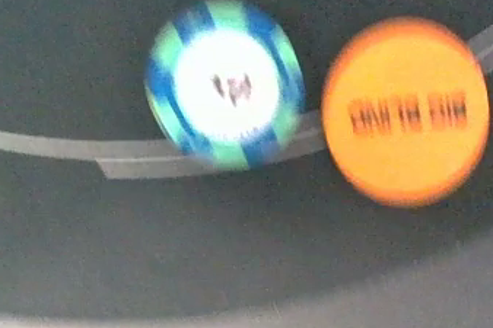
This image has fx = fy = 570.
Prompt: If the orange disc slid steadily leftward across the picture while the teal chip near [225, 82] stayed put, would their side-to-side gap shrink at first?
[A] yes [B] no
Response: A

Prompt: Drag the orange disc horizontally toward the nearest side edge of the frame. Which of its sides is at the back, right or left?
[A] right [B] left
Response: B

